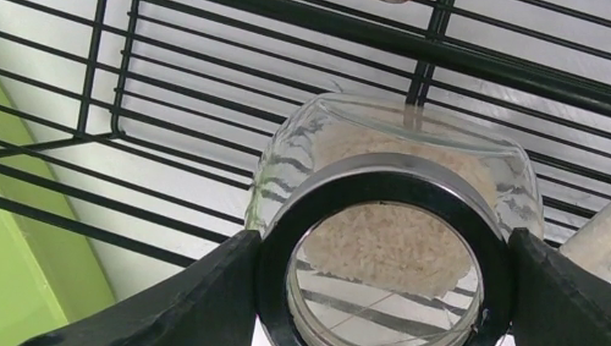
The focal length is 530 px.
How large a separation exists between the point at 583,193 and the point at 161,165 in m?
0.313

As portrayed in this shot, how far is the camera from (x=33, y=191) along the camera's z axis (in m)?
0.408

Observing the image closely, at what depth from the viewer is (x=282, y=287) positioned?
136mm

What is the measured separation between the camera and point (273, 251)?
0.441 feet

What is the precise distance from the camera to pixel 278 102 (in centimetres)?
39.0

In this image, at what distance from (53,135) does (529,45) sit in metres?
0.365

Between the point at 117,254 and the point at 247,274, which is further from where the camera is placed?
the point at 117,254

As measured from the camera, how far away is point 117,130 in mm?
421

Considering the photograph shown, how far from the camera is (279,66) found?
1.263 feet

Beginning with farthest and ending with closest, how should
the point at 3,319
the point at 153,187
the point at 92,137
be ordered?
the point at 3,319 → the point at 153,187 → the point at 92,137

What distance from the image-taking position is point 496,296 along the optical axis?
126 mm

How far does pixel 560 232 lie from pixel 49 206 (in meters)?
0.374

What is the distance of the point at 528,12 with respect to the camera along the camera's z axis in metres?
0.332

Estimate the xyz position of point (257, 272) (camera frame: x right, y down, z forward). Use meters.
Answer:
(-0.012, 0.025, 0.136)

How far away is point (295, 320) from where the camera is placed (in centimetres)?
13.8

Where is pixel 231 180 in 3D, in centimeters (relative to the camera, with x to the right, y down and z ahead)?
(-5.4, 0.6, 41.2)

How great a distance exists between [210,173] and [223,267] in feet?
1.007

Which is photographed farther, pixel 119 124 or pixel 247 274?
pixel 119 124

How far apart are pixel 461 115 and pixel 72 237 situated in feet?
1.005

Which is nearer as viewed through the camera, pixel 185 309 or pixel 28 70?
pixel 185 309

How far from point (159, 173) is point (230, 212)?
63 millimetres

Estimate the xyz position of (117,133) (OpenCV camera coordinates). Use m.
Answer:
(-0.137, -0.029, 0.420)

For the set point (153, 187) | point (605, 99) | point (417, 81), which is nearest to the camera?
point (605, 99)
